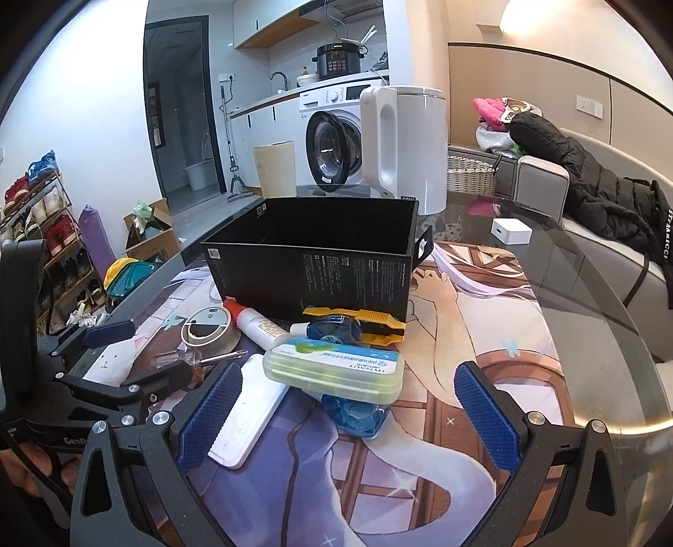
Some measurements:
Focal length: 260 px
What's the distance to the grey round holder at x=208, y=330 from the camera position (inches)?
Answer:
about 7.4in
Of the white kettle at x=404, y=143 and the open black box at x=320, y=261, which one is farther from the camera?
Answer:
the white kettle
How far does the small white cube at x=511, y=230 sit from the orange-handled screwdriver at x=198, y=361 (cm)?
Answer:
about 39.8cm
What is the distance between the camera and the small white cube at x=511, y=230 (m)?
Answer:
about 0.308m
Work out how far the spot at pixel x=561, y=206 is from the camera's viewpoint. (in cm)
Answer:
about 58.1cm
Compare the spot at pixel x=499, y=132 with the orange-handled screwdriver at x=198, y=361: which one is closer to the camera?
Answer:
the orange-handled screwdriver at x=198, y=361
